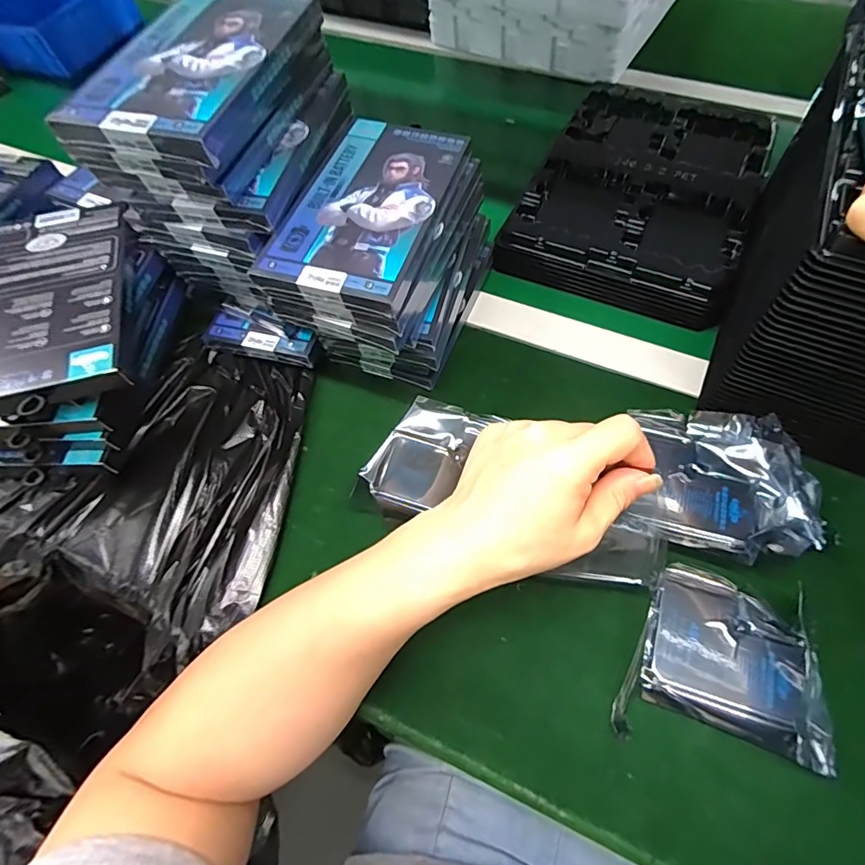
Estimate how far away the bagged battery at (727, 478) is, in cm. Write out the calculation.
Edges: (628, 511), (820, 510)
True size ≈ 13.5 cm
Apparent size = √((820 - 628)² + (511 - 510)²) = 192 px
Focal length ≈ 490 px
Distance = focal length × true size / apparent size = 490 × 13.5 / 192 = 34.5 cm
